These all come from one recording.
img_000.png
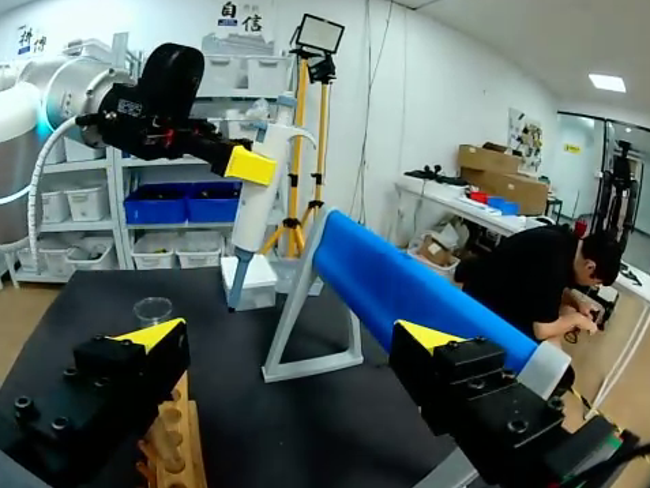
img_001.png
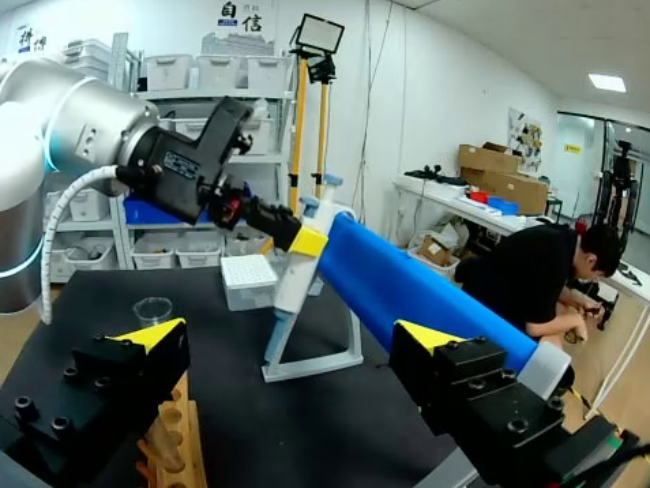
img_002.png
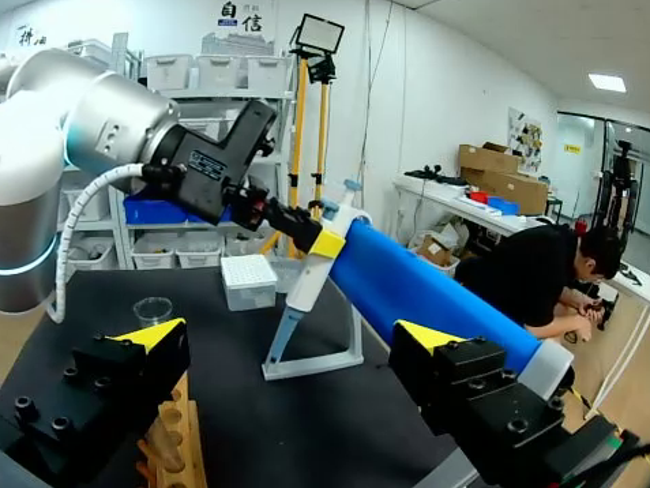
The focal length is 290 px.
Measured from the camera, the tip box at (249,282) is two feet away.
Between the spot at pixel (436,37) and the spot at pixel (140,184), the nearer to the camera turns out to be the spot at pixel (140,184).
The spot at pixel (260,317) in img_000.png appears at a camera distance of two feet.
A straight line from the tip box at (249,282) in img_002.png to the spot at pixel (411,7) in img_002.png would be eleven feet long.
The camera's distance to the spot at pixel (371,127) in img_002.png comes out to eight feet.
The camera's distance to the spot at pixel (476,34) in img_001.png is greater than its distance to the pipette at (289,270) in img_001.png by seven feet.
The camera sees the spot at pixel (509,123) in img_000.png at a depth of ten feet.
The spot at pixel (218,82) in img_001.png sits five feet from the camera.
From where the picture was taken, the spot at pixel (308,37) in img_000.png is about four feet away.
